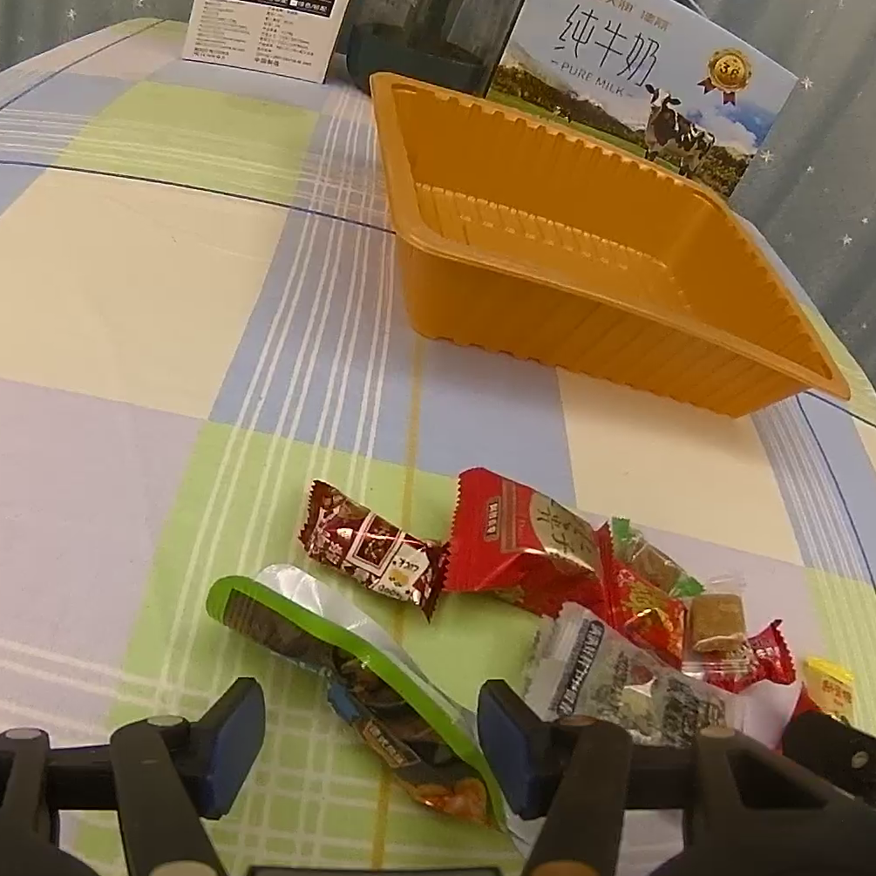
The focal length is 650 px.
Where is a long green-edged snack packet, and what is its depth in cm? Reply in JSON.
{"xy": [306, 621], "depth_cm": 15.0}
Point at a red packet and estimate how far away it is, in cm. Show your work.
Pixel: (519, 546)
Endpoints: (452, 526), (600, 564)
Apparent size = √((600 - 452)² + (564 - 526)²) = 153 px
Physical size ≈ 4.9 cm
Distance from the camera = focal length · physical size / apparent size = 650 · 4.9 / 153 = 20.8 cm
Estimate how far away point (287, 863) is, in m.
0.151
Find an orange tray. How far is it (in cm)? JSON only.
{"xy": [544, 244], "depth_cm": 37.6}
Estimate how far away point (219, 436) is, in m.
0.223
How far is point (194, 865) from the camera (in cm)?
6.3
